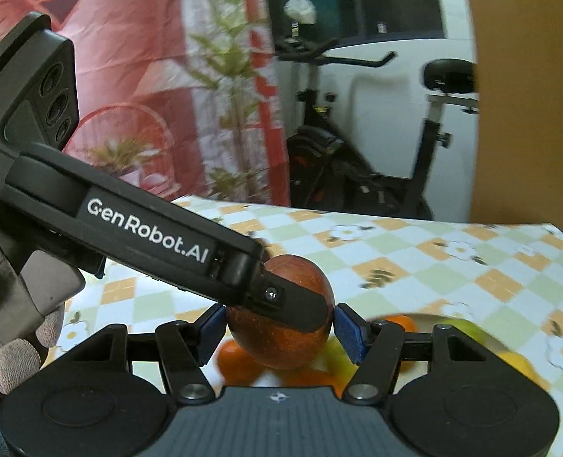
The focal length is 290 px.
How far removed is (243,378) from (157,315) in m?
0.151

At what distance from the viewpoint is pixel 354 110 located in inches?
51.83

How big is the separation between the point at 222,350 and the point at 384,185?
37.10 inches

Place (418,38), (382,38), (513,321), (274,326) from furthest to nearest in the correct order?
(382,38) > (418,38) > (513,321) > (274,326)

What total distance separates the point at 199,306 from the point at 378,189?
711mm

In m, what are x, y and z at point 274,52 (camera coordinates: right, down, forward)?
(-0.027, -0.756, 1.060)

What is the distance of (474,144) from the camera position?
90.6cm

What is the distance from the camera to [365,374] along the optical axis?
0.062 metres

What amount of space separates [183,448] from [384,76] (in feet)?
4.567

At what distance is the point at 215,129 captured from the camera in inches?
40.25

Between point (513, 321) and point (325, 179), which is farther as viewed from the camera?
point (325, 179)

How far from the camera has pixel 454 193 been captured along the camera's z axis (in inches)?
41.25

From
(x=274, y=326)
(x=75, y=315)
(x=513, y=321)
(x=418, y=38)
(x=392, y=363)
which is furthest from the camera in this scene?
(x=418, y=38)

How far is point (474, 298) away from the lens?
0.256m

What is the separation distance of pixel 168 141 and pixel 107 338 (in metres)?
0.981

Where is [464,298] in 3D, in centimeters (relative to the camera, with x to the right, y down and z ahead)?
(20.0, 7.4, 26.0)

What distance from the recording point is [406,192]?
0.977 m

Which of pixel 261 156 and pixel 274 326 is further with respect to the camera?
pixel 261 156

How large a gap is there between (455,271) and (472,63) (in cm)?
65.0

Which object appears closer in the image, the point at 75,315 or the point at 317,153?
the point at 75,315

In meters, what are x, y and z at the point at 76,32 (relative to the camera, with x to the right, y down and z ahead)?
(-0.657, -0.647, 0.578)

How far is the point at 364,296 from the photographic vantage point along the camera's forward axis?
29.3 centimetres

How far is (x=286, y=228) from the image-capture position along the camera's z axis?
0.471 meters
